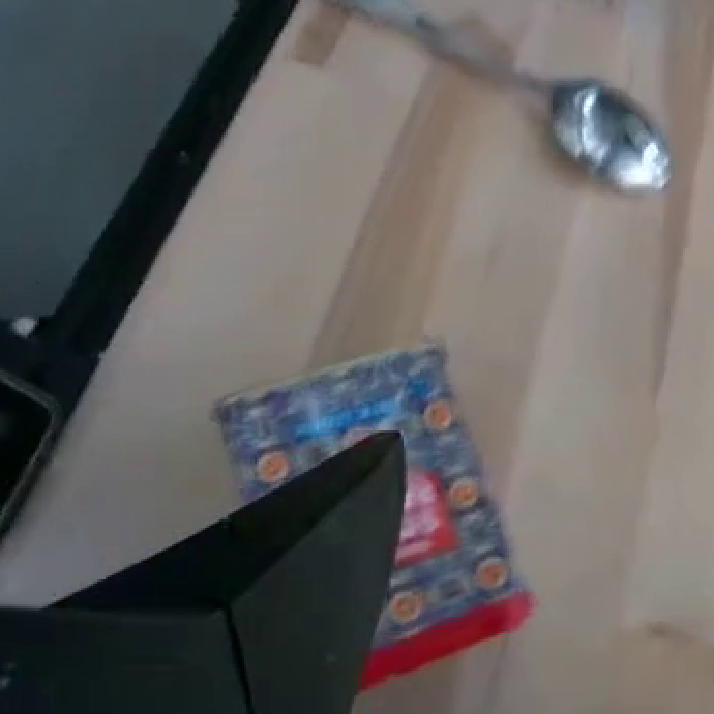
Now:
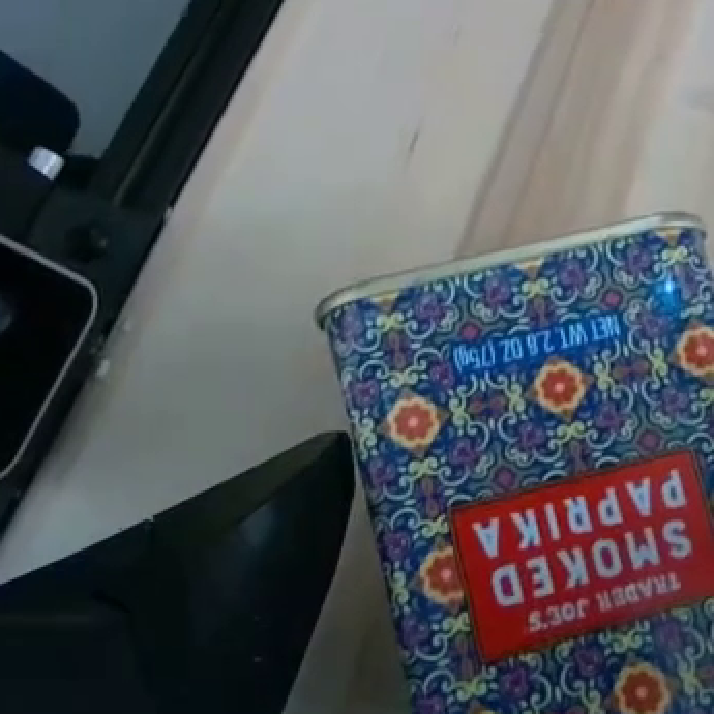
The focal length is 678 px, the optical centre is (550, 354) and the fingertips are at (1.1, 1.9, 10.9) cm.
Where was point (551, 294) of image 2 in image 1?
[352, 390]
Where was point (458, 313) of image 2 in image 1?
[297, 404]
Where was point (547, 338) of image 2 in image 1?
[350, 414]
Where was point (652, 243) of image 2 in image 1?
[409, 357]
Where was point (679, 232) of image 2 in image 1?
[426, 350]
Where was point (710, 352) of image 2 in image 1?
[443, 416]
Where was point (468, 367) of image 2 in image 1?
[304, 433]
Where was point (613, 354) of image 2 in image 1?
[389, 421]
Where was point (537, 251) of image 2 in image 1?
[345, 365]
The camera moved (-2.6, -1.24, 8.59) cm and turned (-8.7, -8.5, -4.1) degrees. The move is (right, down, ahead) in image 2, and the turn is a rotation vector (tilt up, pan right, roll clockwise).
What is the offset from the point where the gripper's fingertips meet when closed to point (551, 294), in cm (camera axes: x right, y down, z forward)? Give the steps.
In image 1: (352, 390)
Lens distortion: small
Without the rotation = (352, 390) rotated by (8.7, 8.5, 4.1) degrees = (458, 277)
Disparity in x = 458 - 551 = -93 px
Pixels from centre = 458 - 550 = -92 px
Depth = (focal length * move right - pixels from centre * move ahead) / disparity = (678 * (-2.6) - (-92) * 8.59) / (-93) = (-1762.8 - (-790.28)) / (-93) = -972.52 / (-93) = 10.5 cm
Right of the camera = (x - centre x) * depth / focal length = (551 - 550) * 10.5 / 678 = 0.0 cm
Down from the camera = (y - centre y) * depth / focal length = (294 - 354) * 10.5 / 678 = -0.9 cm
Offset = (right, down, depth) - fingertips = (0.0, -0.9, 10.5) - (1.1, 1.9, 10.9) = (-1.1, -2.8, -0.4) cm
Would closing now pinch that exact spot? no
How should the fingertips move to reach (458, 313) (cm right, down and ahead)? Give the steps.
In image 1: (297, 404)
Lens distortion: small
Without the rotation = (297, 404) rotated by (8.7, 8.5, 4.1) degrees = (407, 287)
Disparity in x = 407 - 458 = -51 px
Pixels from centre = 407 - 550 = -143 px
Depth = (focal length * move right - pixels from centre * move ahead) / disparity = (678 * (-2.6) - (-143) * 8.59) / (-51) = (-1762.8 - (-1228.37)) / (-51) = -534.43 / (-51) = 10.5 cm
Right of the camera = (x - centre x) * depth / focal length = (458 - 550) * 10.5 / 678 = -1.4 cm
Down from the camera = (y - centre y) * depth / focal length = (313 - 354) * 10.5 / 678 = -0.6 cm
Offset = (right, down, depth) - fingertips = (-1.4, -0.6, 10.5) - (1.1, 1.9, 10.9) = (-2.5, -2.5, -0.4) cm
Would closing now pinch that exact spot? no
